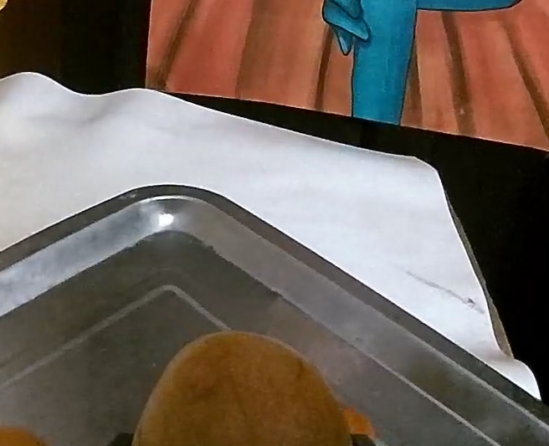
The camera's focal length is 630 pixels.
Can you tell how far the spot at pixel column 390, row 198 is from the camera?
Around 39.7 cm.

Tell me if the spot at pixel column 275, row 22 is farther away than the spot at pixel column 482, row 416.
Yes.

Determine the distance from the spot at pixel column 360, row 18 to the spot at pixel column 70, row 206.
Around 45.8 cm.

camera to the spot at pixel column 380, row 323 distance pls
Around 25.5 cm.

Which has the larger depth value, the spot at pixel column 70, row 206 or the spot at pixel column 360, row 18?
The spot at pixel column 360, row 18.

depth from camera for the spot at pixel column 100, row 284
Around 27.0 cm.

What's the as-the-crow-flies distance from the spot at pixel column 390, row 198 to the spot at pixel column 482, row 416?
Around 19.3 cm.

